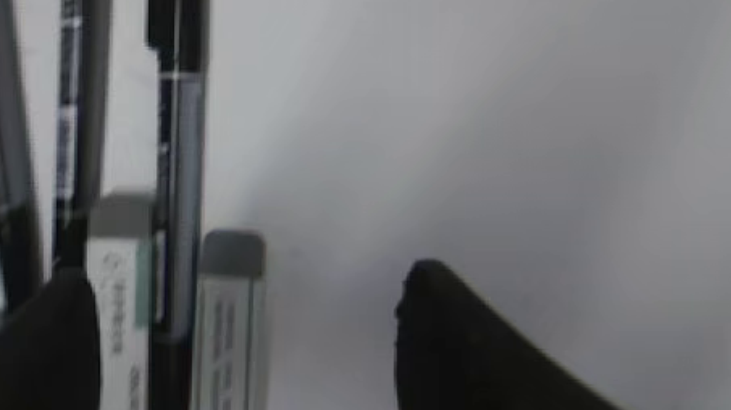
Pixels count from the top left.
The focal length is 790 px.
Input: How should I move — left/right, up/down — so the gripper aims at the eraser at (x=228, y=363) in meters?
Output: left by 0.005, then down by 0.048
Input: Lateral offset, tool tip to the pen at (x=175, y=97) in meters?
Output: left by 0.018
Input: gripper pushed 0.12 metres where it points... still short of the pen at (x=175, y=97)?
Output: No.
Input: how far ahead of the gripper tips is the eraser at (x=228, y=363) along its axis
(in meters) Number only.
Output: 0.053
